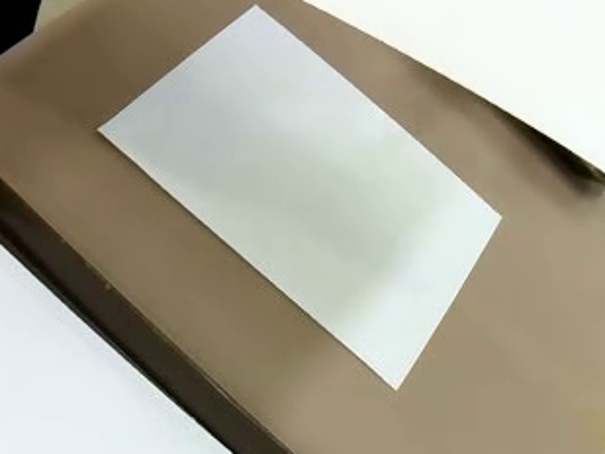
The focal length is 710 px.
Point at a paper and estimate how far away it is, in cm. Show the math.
Position in the image: (251, 134)
Opposite edges: (176, 66), (449, 302)
Span in pixels = √((449 − 176)² + (302 − 66)²) = 361 px
True span ≈ 29.2 cm
Depth = focal length × true span / span in pixels = 710 × 29.2 / 361 = 57.4 cm
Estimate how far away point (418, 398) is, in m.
0.519
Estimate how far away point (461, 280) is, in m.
0.572
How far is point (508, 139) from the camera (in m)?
0.657
